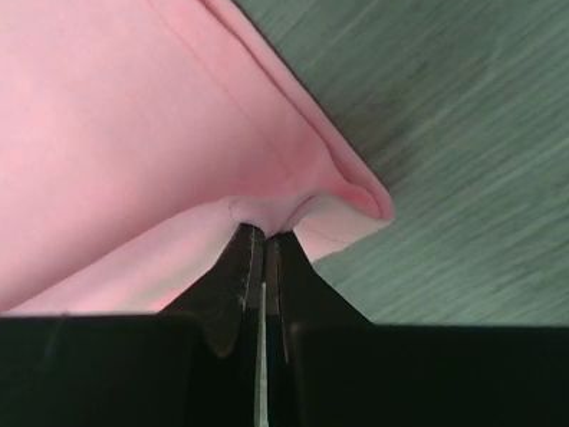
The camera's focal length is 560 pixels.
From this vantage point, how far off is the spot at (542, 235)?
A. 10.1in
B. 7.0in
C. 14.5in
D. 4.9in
B.
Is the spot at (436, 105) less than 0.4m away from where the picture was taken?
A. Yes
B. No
A.
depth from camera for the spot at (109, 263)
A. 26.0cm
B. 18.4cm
A.
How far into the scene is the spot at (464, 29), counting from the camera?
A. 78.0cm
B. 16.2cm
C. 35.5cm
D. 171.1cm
B.
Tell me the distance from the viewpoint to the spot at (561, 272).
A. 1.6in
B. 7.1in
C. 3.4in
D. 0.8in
B.
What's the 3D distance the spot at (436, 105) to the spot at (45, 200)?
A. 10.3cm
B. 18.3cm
B.
